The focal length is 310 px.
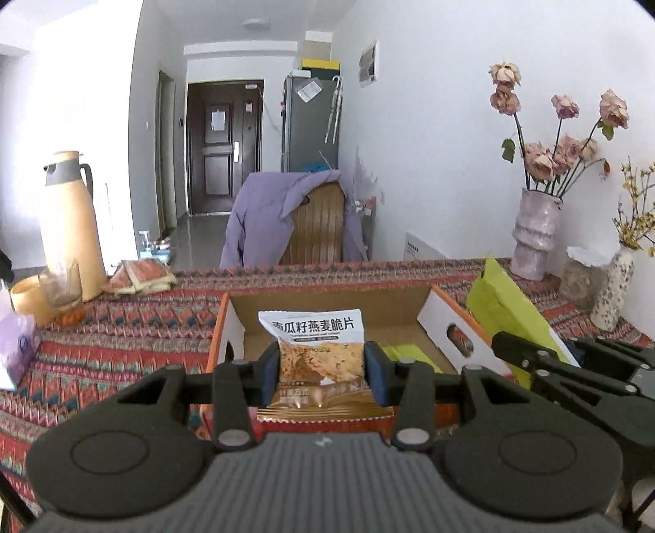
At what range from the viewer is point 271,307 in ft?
1.452

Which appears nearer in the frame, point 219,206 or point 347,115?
point 347,115

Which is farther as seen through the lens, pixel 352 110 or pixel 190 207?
pixel 190 207

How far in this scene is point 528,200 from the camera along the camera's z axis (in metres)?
0.651

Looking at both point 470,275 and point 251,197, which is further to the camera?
point 251,197

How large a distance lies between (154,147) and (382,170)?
2511 mm

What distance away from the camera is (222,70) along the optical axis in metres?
3.641

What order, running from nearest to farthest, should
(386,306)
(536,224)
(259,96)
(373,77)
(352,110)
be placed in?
(386,306) → (536,224) → (373,77) → (352,110) → (259,96)

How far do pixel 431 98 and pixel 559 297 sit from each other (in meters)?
1.167

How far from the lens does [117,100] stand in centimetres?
185.8

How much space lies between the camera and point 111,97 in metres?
1.822

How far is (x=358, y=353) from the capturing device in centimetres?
13.9

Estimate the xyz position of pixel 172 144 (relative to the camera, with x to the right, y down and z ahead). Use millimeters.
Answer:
(-1985, -1676, 3399)

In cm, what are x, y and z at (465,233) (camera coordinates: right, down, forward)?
(59.4, -16.6, 119.4)

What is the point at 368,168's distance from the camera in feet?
7.258

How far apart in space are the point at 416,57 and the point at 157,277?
1.652 meters

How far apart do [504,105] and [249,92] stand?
4.404 m

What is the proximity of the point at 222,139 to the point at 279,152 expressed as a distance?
91.3 cm

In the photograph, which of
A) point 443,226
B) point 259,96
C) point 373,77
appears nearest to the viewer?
point 443,226

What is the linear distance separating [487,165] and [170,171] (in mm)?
3726

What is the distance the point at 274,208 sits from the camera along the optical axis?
1.198m

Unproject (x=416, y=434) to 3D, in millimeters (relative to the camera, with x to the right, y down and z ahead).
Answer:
(20, 36, 59)

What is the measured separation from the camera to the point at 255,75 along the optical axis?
379.8 centimetres
